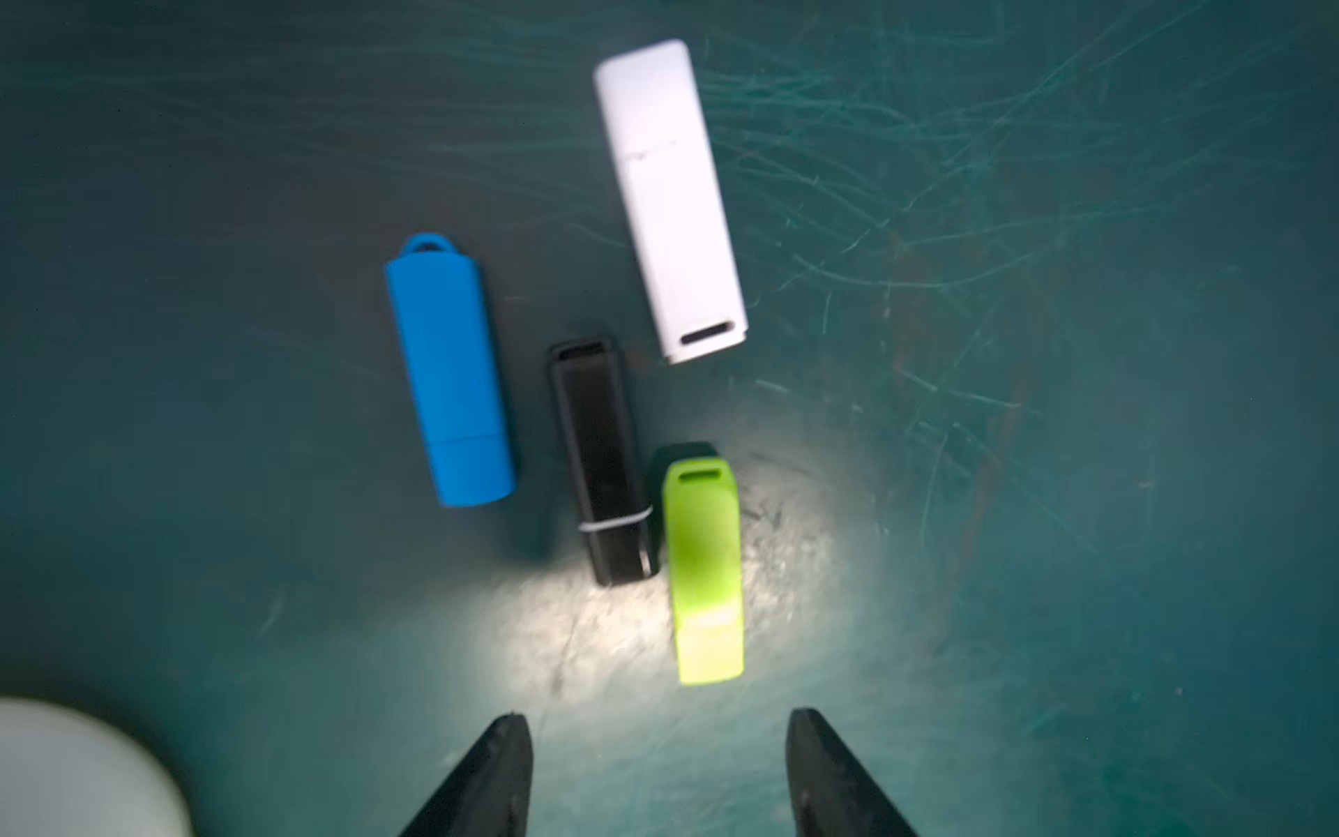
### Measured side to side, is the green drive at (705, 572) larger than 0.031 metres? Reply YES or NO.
NO

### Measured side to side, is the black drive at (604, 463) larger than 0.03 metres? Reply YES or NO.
NO

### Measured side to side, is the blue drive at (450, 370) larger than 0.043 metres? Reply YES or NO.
NO

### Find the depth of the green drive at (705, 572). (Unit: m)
Approx. 0.119 metres

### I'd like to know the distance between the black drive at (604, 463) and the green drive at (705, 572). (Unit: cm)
Approx. 3.7 centimetres

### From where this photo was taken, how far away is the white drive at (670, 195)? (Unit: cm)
Approx. 10.1 centimetres

